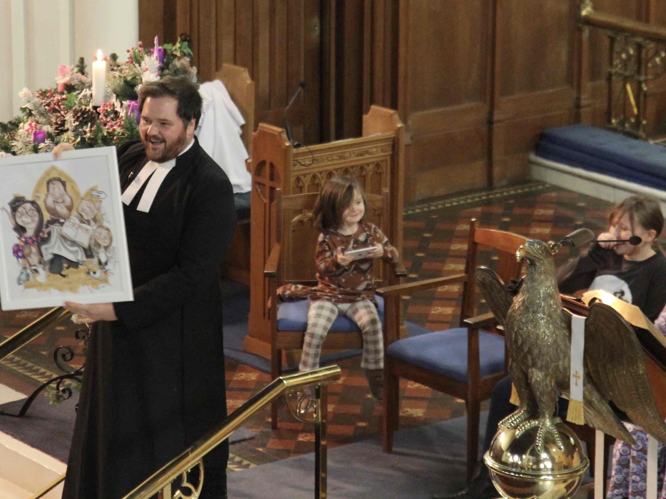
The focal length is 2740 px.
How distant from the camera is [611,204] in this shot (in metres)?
18.7

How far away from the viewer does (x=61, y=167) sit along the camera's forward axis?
7.31 metres

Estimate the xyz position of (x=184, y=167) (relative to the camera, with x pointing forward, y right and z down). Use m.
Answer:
(7.75, -0.42, -0.23)

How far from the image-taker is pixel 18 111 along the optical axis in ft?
50.5

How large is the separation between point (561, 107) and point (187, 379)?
490 inches

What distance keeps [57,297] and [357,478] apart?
3.31 meters

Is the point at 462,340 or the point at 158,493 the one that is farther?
the point at 462,340

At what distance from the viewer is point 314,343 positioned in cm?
1148

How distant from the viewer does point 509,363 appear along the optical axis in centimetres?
453

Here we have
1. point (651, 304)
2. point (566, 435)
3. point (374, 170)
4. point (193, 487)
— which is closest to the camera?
point (566, 435)

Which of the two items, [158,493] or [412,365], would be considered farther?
[412,365]

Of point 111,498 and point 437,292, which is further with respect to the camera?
point 437,292

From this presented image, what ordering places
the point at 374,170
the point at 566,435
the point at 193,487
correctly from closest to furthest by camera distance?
the point at 566,435
the point at 193,487
the point at 374,170

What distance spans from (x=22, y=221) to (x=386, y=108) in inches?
261

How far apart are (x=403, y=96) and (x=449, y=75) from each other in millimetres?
659

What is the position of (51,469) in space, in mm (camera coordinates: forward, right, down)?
(10321, -1059, 828)

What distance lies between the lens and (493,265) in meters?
16.1

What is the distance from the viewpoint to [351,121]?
1872cm

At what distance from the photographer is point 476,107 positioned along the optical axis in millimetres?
19208

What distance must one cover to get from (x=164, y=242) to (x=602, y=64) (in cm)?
1307

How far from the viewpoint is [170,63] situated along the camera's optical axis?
432 inches

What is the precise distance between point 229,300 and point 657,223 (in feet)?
16.1

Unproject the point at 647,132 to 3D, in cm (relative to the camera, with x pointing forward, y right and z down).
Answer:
(2097, 241, -90)
